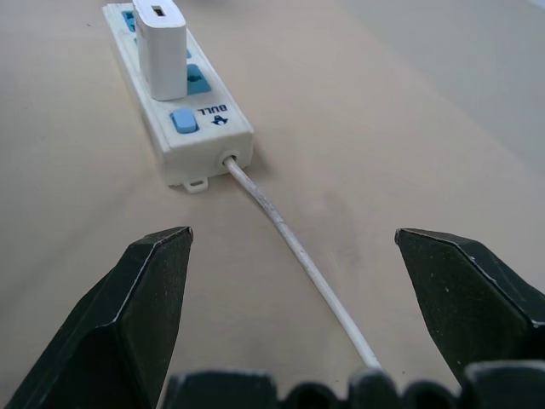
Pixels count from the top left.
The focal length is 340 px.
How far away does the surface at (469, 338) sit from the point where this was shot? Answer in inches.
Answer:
2.7 in.
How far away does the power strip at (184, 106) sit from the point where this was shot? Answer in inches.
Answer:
8.4 in.
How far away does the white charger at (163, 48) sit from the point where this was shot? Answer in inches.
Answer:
7.5 in.
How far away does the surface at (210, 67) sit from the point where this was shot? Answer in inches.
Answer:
9.5 in.
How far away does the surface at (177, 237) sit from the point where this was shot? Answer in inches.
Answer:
3.6 in.
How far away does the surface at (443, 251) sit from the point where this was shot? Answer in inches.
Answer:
3.1 in.
